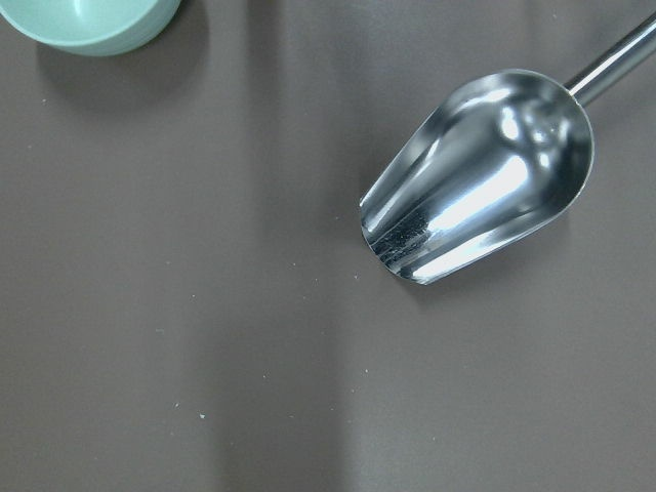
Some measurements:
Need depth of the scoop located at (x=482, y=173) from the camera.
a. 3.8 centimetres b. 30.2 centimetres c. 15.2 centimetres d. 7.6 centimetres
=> b
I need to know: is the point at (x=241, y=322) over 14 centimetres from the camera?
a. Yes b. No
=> a
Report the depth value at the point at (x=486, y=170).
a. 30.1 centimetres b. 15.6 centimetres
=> a
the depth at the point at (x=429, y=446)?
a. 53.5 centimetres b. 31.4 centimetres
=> b
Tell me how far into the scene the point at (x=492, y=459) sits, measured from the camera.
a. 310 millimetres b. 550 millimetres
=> a
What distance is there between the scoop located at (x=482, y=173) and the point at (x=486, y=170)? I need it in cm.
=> 0.3 centimetres
